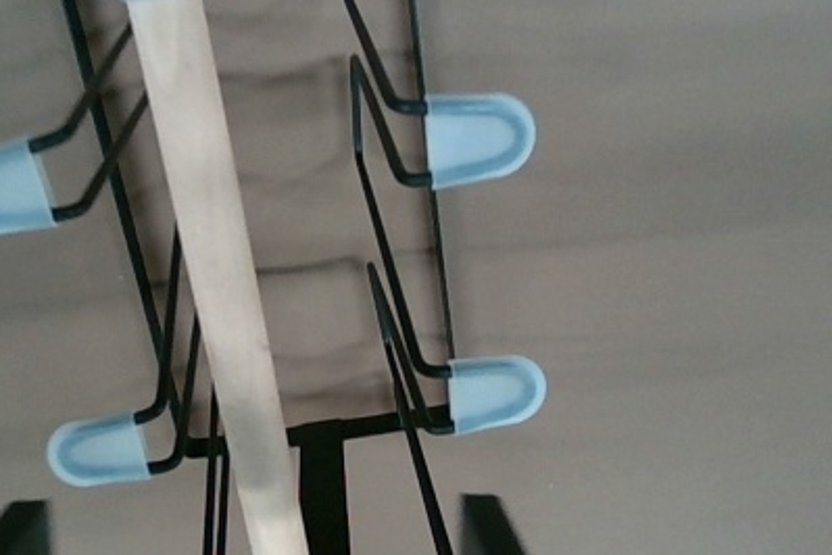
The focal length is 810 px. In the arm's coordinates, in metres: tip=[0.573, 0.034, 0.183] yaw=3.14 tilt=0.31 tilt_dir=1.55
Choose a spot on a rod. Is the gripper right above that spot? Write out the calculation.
Rod: pixel (222, 272)
Where the gripper would land: (262, 470)
Offset right in the picture ≈ -0.006 m
Offset up in the picture ≈ 0.049 m
Picture right, in the arm's axes = (cos(yaw), sin(yaw)) = (cos(3.14), sin(3.14)) = (-1.000, 0.002)
Picture up, in the arm's axes = (-sin(yaw), cos(yaw)) = (-0.002, -1.000)
Move = offset right × picture right + offset up × picture up = -0.006 × (-1.000, 0.002) + 0.049 × (-0.002, -1.000) = (0.006, -0.049) m
Goal = tip + move = (0.573, 0.034) + (0.006, -0.049) = (0.579, -0.015) m
Length of the move = √(0.006² + (-0.049)²) = 0.049 m
Lined up (within 0.02 m)? 0.049 ≥ 0.02, so no
